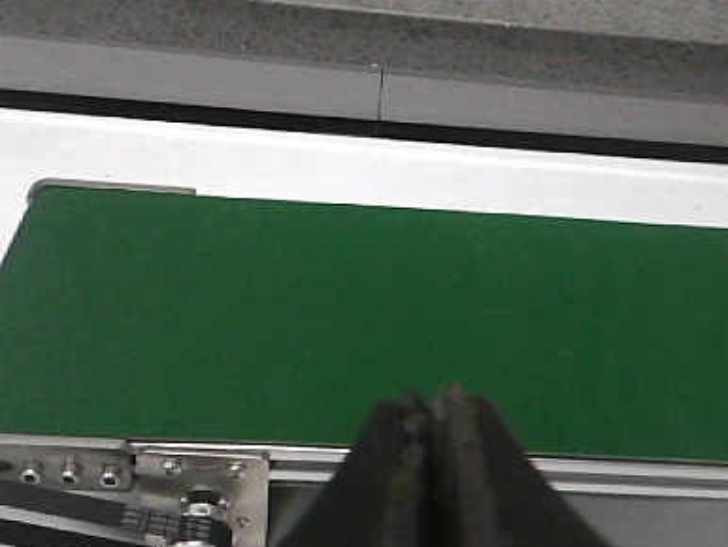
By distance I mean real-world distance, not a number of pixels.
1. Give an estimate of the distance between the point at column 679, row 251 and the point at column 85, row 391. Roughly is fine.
Roughly 29 centimeters in a straight line.
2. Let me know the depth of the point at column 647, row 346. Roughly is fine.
41 centimeters from the camera.
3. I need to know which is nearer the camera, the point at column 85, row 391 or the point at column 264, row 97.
Pretty sure it's the point at column 85, row 391.
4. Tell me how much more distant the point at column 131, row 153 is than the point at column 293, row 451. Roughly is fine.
That's about 24 centimeters.
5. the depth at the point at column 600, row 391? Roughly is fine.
Roughly 39 centimeters.
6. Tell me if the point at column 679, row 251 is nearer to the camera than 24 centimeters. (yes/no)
No
